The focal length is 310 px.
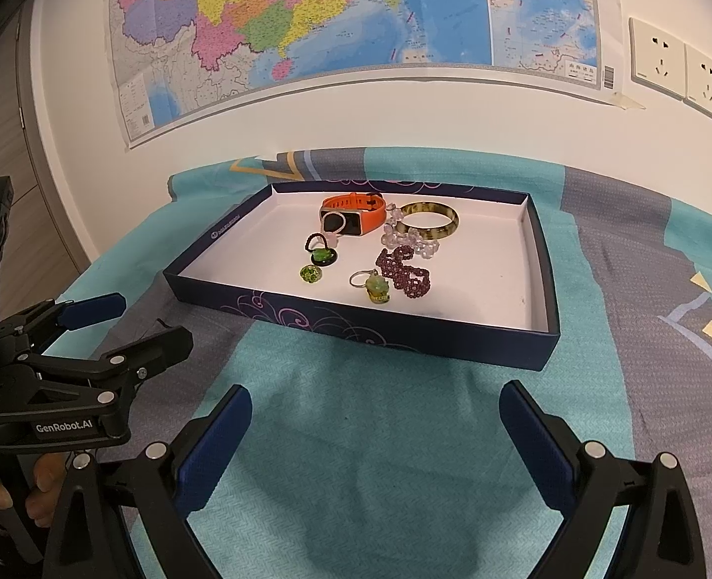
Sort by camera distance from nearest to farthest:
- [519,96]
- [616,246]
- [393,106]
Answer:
[616,246]
[519,96]
[393,106]

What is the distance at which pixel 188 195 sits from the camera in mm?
517

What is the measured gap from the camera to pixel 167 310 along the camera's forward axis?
0.788 feet

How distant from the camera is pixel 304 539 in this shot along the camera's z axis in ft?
0.33

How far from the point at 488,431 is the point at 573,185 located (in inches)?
12.33

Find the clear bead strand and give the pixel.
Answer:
[408,242]

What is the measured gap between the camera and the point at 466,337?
5.90 inches

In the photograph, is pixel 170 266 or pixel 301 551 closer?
pixel 301 551

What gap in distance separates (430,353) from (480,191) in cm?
18.7

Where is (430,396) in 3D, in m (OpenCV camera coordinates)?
(0.039, 0.056, 0.150)

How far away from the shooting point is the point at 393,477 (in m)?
0.12

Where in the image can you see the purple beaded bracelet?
(406,272)

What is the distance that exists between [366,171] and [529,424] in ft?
1.19

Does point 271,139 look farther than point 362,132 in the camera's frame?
Yes

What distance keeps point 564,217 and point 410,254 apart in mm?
177

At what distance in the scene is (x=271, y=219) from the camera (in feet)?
1.11

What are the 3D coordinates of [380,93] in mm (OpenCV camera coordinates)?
(27, -247, 327)

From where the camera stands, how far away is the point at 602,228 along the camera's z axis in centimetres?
23.9

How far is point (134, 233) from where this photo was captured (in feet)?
1.36
